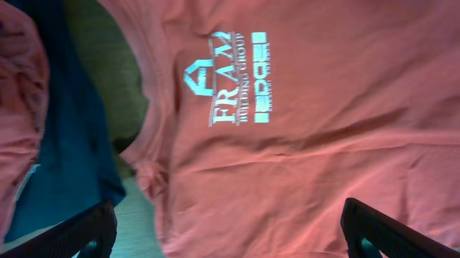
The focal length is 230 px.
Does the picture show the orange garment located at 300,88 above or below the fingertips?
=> Above
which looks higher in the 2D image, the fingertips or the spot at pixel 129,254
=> The fingertips
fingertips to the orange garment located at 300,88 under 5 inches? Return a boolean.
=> False
